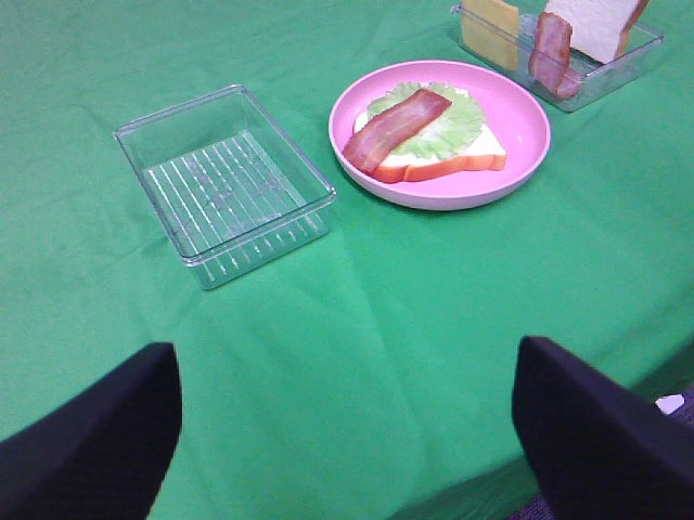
**Which has the lower depth value, point (483,83) or point (269,243)?**
point (269,243)

**What is the true 3D distance from point (483,83) to point (92,419) in m?**
0.554 m

**Check if point (497,195) is closer to camera than point (37,496).**
no

**What's the camera depth reading for point (482,460) in m?**
0.346 m

